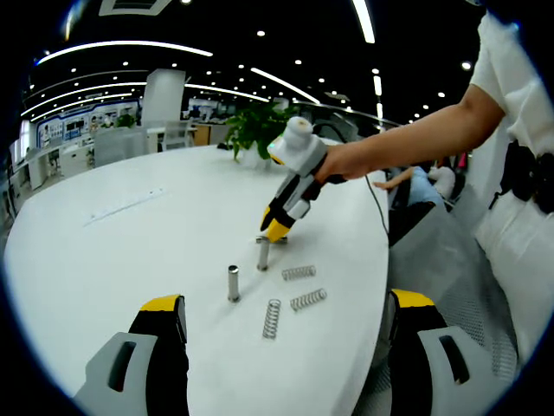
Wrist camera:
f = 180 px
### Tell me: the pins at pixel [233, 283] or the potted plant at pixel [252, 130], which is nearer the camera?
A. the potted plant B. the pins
B

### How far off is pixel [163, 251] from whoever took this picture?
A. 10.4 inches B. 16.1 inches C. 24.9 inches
A

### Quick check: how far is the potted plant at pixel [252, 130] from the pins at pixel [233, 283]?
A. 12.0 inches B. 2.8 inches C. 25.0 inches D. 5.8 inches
C

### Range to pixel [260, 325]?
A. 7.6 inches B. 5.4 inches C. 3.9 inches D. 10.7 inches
A

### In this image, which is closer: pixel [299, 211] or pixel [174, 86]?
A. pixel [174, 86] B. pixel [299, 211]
B

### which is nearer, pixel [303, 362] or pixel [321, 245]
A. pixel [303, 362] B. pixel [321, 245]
A

